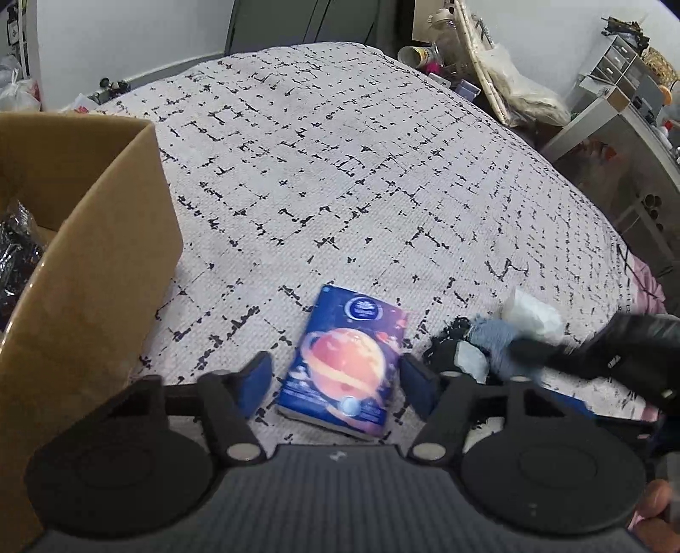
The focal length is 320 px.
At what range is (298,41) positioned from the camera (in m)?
1.028

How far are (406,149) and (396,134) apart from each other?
26 mm

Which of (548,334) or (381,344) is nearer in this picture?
(381,344)

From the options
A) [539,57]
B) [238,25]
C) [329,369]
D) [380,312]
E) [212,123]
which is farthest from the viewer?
[238,25]

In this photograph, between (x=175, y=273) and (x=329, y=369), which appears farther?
(x=175, y=273)

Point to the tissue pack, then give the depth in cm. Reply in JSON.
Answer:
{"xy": [347, 363], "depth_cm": 14.8}

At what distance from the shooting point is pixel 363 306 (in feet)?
0.554

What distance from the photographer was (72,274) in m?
0.067

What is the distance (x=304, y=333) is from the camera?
160 millimetres

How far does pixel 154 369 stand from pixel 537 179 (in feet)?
1.689

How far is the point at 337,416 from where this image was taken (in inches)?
5.31

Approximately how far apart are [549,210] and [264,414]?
0.418 meters

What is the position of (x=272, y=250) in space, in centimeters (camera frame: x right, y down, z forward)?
(-4.0, -2.1, 19.4)

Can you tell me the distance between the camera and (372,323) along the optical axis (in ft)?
0.535

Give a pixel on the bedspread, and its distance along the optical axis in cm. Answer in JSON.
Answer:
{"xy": [340, 169], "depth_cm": 24.8}

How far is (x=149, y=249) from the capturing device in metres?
0.115

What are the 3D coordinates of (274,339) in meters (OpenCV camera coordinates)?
(-0.034, 0.030, 0.168)

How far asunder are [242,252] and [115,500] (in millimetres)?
164

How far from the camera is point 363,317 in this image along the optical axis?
165mm
